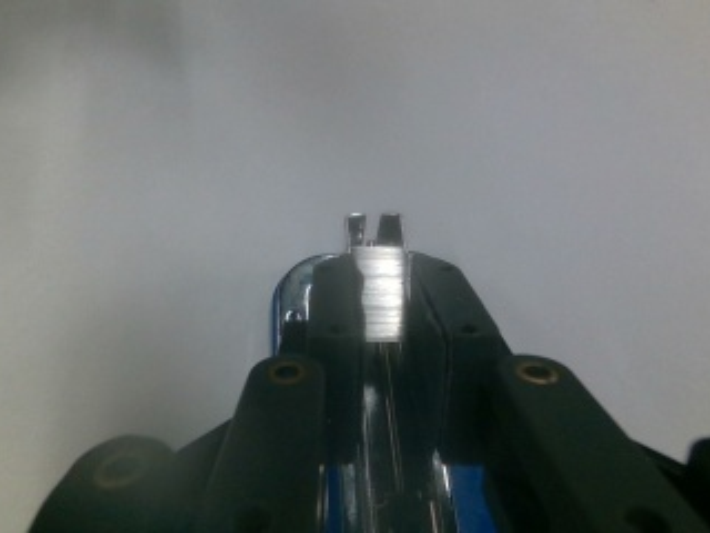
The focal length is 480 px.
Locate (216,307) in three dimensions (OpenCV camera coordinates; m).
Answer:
(-0.045, 0.013, 0.154)

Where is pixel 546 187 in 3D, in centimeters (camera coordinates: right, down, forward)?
(7.3, -3.0, 18.7)

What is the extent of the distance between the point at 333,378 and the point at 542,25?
237mm

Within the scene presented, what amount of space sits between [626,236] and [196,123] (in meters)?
0.17

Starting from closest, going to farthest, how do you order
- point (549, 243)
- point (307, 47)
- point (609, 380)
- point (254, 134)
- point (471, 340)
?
1. point (471, 340)
2. point (609, 380)
3. point (549, 243)
4. point (254, 134)
5. point (307, 47)

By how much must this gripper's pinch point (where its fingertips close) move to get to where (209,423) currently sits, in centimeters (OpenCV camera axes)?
(-4.6, 3.8, 2.2)

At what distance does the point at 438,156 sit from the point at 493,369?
0.13m

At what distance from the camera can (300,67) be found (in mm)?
217

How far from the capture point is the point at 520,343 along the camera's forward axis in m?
0.15

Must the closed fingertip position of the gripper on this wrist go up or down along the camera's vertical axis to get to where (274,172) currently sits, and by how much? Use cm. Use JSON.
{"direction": "up", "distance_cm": 4.3}

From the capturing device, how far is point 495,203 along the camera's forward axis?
0.18 meters

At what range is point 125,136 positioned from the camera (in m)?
0.19

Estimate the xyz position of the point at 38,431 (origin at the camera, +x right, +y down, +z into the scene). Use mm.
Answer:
(-88, 46, 131)

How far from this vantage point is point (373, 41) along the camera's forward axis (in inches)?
9.05

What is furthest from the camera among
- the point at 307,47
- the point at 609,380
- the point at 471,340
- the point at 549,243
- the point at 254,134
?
the point at 307,47

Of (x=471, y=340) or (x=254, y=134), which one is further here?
(x=254, y=134)

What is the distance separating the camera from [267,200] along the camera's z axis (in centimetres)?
17.7

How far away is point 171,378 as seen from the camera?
0.14 meters

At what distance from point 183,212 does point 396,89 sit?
0.11m

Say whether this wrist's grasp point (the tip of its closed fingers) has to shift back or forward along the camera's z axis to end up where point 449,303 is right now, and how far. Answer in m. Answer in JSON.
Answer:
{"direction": "back", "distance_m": 0.030}

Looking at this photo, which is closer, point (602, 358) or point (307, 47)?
point (602, 358)

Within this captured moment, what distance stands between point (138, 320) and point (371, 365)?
0.09 m

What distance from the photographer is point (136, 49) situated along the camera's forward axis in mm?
219

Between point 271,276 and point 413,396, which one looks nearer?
point 413,396

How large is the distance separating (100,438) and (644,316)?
170 mm

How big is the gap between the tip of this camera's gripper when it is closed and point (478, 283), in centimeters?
6.2

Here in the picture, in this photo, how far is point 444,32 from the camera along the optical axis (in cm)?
23.6
